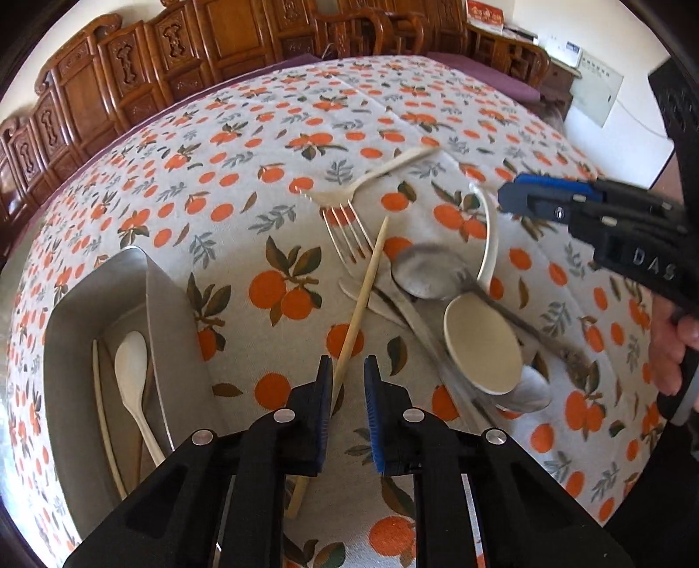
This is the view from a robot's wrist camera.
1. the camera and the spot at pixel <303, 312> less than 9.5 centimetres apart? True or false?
false
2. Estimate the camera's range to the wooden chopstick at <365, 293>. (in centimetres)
15.9
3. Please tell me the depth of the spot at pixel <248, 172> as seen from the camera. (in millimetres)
222
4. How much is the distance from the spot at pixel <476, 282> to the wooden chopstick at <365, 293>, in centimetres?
6.8
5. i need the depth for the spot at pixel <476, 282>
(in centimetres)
14.9
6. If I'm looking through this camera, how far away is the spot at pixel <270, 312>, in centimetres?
15.8
